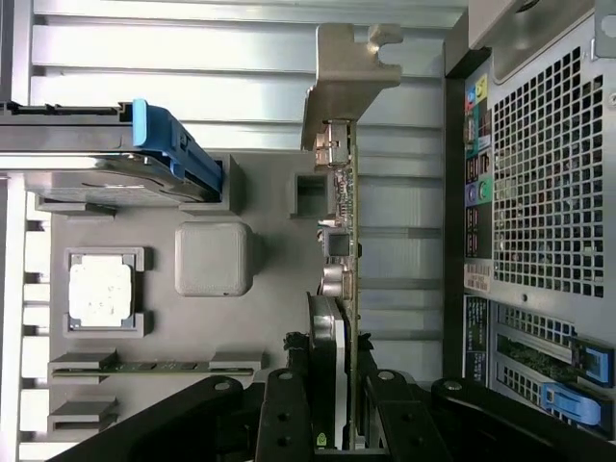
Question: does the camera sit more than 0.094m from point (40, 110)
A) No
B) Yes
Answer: B)

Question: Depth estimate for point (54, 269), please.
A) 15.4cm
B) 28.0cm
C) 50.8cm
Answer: B)

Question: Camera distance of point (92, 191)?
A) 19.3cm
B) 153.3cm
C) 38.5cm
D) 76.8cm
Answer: A)

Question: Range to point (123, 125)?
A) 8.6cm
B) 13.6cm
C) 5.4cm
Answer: B)

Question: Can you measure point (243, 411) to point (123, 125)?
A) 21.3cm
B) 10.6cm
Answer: B)

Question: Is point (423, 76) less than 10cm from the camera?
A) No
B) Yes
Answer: A)

